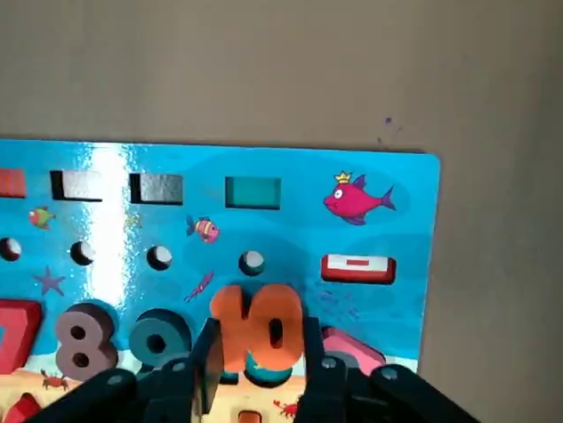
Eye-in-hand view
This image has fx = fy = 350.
Operator: Does the surface at column 233, row 142 sit beyond the 60 millimetres mark from the camera?
Robot: yes
Operator: I'd like the distance from the camera to the surface at column 121, row 52. Measure in millimeters.
Robot: 152
Operator: Point to the board, then give the depth in millimeters.
Robot: column 390, row 248, 154 millimetres
